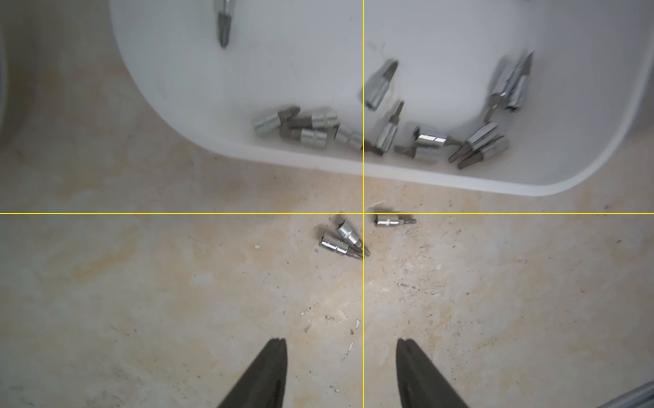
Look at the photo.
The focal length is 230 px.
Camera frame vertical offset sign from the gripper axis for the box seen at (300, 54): Up.
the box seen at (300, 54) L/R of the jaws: Left.
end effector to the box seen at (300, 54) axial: 117 mm.
